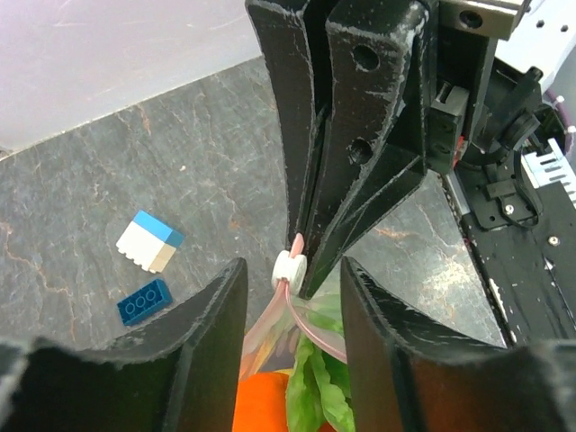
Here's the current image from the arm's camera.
Question: Could you estimate how far the spot at pixel 89,198 is from the camera?
Answer: 60.4cm

Question: Who's closer to the camera, the spot at pixel 45,231 or the spot at pixel 463,139?
Answer: the spot at pixel 463,139

Question: How far away does the spot at pixel 391,42 sit from the point where this was shot?
Answer: 9.0cm

Question: The spot at pixel 100,49: more than 29cm from the lens or not? Write 1 for yes and 0 for no.
Answer: 1

Question: Between the spot at pixel 298,146 and the spot at pixel 391,42, how far is it?
Answer: 5.5cm

Question: farther from camera: the spot at pixel 502,341 than the spot at pixel 298,146? Write 1 for yes and 0 for no.
Answer: 1

